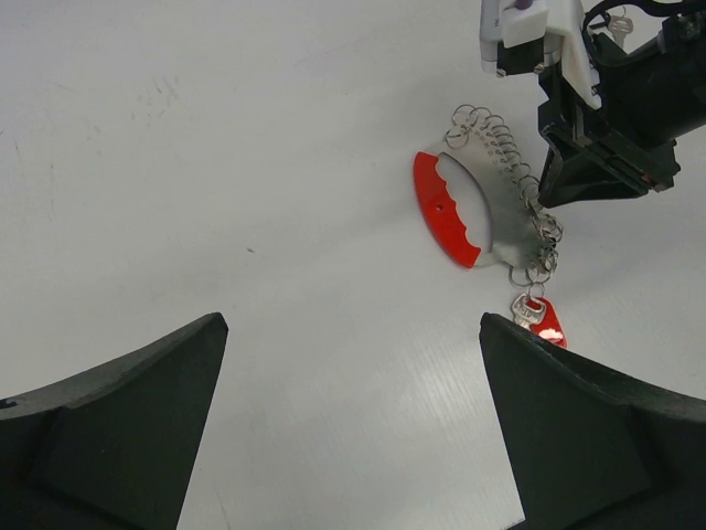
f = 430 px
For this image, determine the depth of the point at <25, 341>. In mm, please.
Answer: 349 mm
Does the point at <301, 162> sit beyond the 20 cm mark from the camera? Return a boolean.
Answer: true
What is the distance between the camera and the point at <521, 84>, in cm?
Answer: 41.4 cm
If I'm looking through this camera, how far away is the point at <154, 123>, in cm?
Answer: 41.1 cm
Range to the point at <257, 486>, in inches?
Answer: 12.3 in
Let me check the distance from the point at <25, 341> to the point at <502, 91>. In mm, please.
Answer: 474 mm
